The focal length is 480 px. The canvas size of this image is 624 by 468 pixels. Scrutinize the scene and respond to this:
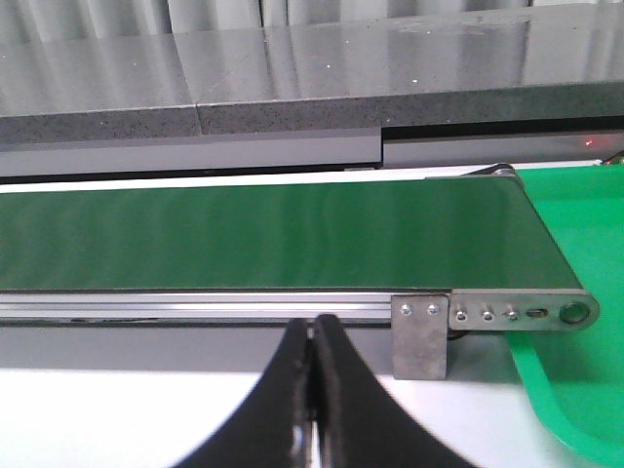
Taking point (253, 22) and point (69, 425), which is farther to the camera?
point (253, 22)

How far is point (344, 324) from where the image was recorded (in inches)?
13.82

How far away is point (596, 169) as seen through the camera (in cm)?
48.1

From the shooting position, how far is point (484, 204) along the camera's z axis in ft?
1.20

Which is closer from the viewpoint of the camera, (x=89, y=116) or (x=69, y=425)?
(x=69, y=425)

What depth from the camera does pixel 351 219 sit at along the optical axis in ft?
1.19

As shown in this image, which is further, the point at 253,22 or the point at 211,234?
the point at 253,22

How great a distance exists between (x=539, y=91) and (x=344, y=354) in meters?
0.53

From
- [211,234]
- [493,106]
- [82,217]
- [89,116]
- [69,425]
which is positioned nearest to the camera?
[69,425]

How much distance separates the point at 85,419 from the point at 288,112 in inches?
15.07

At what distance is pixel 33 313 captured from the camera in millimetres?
322

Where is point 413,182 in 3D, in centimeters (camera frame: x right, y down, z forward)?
(8.8, -3.4, 40.5)

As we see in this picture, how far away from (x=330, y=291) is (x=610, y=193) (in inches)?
13.80

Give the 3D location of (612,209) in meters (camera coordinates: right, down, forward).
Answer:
(0.294, -0.013, 0.469)

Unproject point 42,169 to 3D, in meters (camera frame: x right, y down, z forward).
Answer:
(-0.355, -0.071, 0.645)

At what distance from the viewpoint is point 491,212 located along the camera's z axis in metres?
0.35

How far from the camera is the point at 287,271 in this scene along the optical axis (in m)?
0.31

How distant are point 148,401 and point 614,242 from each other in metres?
0.40

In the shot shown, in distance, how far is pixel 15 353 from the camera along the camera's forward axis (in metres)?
0.37

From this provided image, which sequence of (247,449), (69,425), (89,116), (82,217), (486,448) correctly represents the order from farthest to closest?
(89,116) → (82,217) → (69,425) → (486,448) → (247,449)

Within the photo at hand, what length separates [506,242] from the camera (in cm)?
31.9

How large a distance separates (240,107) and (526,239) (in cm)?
36.7

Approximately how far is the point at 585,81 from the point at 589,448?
425mm
